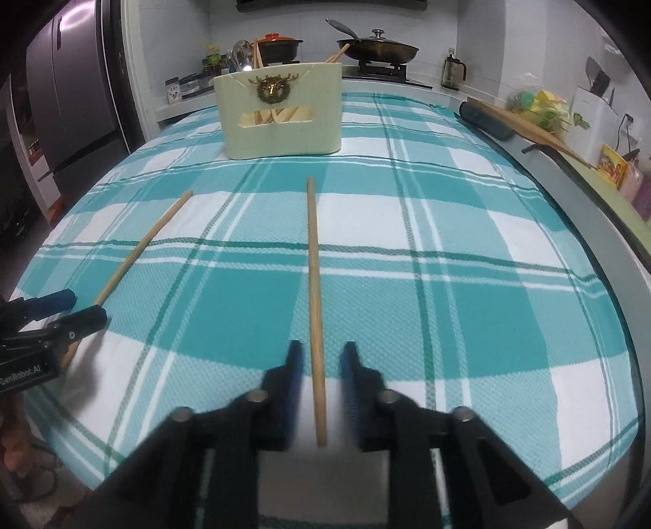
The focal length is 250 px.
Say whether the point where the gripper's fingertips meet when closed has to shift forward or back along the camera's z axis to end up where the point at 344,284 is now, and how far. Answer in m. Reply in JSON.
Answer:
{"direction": "forward", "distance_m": 0.032}

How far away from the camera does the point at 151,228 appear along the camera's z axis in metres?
0.212

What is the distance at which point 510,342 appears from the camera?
0.125m

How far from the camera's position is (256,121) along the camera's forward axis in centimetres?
25.8

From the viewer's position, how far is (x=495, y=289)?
6.01 inches

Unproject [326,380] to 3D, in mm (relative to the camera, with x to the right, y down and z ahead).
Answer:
(3, 50, 121)

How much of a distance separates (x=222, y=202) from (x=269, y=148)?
0.115 meters

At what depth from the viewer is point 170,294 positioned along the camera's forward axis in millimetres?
158

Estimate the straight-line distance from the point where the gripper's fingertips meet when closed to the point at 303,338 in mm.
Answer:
14

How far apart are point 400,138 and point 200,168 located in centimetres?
30.7

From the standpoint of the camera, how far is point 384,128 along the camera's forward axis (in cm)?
37.3

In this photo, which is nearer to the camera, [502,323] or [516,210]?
[502,323]

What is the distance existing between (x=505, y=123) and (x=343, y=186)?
15.65 inches

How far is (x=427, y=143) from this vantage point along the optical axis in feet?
1.086

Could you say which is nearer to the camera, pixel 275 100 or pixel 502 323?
pixel 502 323

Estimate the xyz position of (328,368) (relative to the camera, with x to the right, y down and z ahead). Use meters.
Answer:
(0.004, 0.045, 0.125)

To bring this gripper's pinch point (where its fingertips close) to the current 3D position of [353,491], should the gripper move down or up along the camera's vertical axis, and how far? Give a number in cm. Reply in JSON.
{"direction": "down", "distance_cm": 5.8}

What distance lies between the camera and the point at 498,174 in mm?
281

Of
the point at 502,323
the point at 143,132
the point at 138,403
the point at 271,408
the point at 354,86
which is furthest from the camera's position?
the point at 143,132

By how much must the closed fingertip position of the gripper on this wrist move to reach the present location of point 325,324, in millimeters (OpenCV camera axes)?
(1, -12, 13)

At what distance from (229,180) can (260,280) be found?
16.2 centimetres

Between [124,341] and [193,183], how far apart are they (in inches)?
8.45

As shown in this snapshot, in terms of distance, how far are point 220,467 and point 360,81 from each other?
83.6cm

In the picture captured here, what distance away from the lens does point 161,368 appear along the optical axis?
0.121 meters

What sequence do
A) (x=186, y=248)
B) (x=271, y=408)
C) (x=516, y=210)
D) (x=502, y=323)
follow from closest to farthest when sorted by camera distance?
(x=271, y=408) < (x=502, y=323) < (x=186, y=248) < (x=516, y=210)

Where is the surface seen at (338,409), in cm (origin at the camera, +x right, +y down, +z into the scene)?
(0.8, 6.2, 11.1)

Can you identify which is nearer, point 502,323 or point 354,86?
point 502,323
